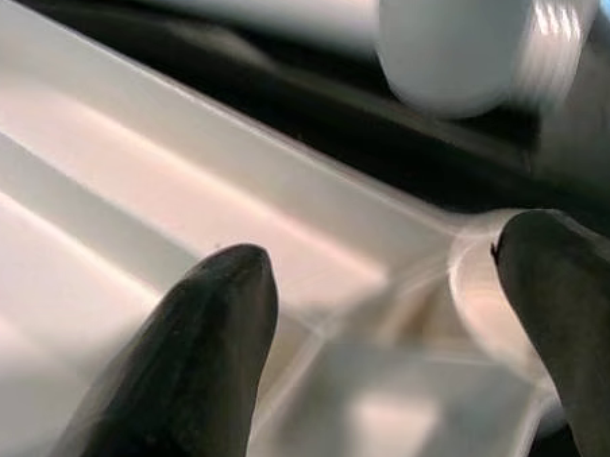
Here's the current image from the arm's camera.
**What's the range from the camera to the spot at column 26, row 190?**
~17.4 centimetres

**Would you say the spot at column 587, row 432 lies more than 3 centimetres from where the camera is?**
yes

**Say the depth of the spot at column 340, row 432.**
~12.8 centimetres

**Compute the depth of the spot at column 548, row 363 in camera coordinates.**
~8.7 centimetres

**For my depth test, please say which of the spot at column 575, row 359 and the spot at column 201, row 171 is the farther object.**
the spot at column 201, row 171

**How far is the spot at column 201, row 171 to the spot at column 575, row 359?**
~14.0 centimetres

